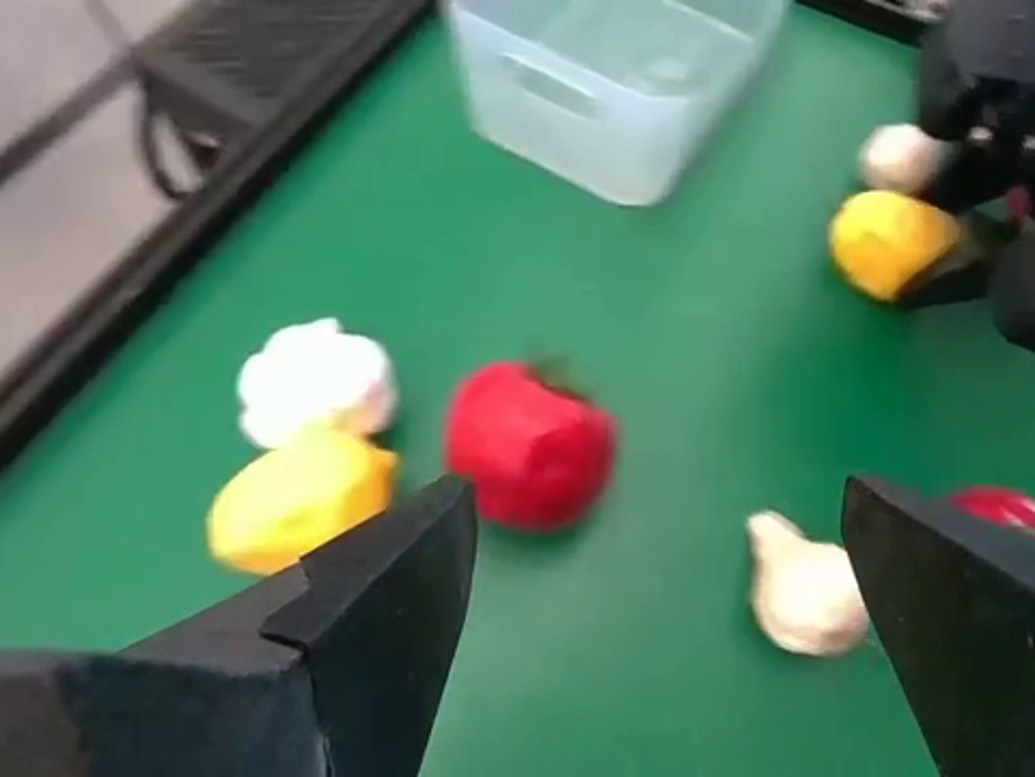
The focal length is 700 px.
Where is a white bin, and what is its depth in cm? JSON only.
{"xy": [546, 61], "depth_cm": 32.6}
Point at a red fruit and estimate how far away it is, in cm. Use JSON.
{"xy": [529, 434], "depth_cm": 25.6}
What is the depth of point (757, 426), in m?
0.338
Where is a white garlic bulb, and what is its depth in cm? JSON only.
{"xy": [805, 592], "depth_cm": 26.5}
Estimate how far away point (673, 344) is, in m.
0.354
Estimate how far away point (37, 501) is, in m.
0.292
